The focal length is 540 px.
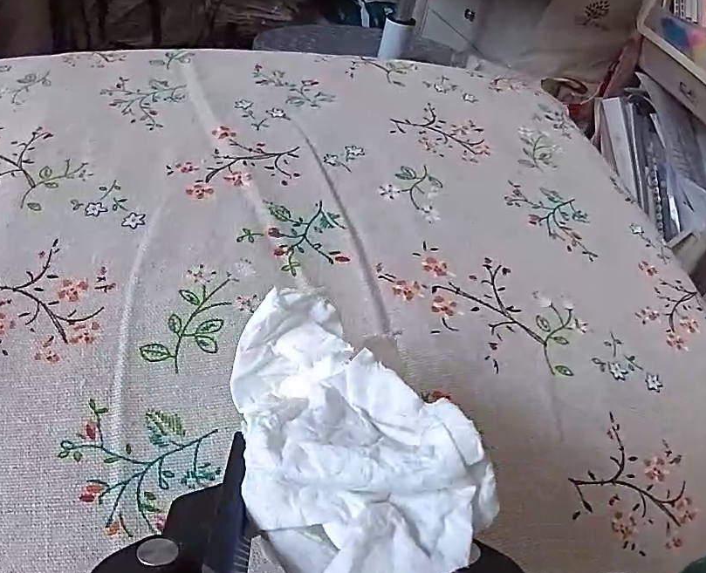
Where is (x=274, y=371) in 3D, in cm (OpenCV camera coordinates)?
(-1.6, 1.7, 10.8)

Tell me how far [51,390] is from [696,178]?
0.95 m

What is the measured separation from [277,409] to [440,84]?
0.27 metres

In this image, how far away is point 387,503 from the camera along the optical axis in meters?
0.08

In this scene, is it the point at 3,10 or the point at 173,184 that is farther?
the point at 3,10

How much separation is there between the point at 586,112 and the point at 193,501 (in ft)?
2.99

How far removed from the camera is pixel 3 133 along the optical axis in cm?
21.1

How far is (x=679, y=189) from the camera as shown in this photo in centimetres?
73.3

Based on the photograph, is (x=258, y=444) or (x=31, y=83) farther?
(x=31, y=83)

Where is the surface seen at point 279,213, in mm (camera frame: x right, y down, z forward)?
(-28, -29, 208)

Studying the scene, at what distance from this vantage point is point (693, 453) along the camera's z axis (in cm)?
16.7

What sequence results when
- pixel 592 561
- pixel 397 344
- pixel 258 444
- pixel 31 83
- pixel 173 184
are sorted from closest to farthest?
pixel 258 444
pixel 592 561
pixel 397 344
pixel 173 184
pixel 31 83

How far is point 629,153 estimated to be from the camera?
769 millimetres

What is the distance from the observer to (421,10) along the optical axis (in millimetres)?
1136

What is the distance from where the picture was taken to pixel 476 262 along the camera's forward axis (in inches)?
8.38

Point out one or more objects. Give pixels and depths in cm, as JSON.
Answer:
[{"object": "floral tablecloth", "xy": [21, 272], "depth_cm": 16.3}, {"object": "crumpled white tissue", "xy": [356, 446], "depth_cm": 9.0}]

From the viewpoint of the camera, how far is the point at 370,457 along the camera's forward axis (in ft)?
0.29

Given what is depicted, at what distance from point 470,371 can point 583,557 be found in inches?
2.84
